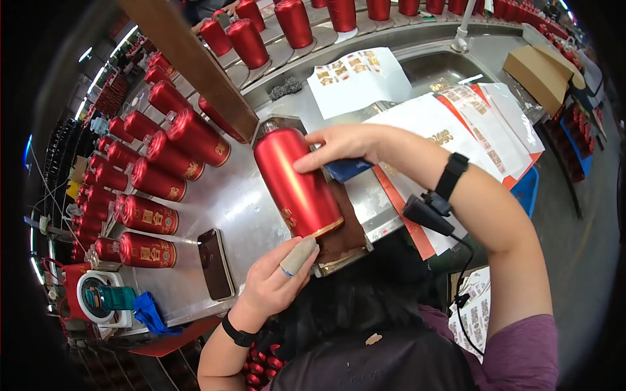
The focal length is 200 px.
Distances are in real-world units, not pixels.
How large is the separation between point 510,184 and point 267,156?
477mm

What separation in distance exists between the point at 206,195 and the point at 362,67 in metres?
0.51

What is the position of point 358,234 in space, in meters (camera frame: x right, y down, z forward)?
(0.044, 0.055, 0.298)

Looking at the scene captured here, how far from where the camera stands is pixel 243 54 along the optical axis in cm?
43.4

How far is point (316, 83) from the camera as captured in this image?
46.4 cm

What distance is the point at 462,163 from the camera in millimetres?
200

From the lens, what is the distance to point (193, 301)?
353mm

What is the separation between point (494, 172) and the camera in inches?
12.48

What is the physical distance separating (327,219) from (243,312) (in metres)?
0.19

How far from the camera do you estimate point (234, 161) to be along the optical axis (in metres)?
0.44

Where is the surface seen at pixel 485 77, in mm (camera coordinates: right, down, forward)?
(507, -391, 410)

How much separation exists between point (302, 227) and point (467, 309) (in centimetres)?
63.6

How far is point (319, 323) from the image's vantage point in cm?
32.5

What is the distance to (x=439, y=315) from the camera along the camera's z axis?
33.0 centimetres

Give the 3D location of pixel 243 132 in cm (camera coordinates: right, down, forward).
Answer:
(-14.1, -10.8, 29.9)

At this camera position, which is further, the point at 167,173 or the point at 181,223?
the point at 181,223

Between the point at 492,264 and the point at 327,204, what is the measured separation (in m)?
0.24

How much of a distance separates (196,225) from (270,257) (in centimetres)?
31.6

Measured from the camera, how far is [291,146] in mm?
276
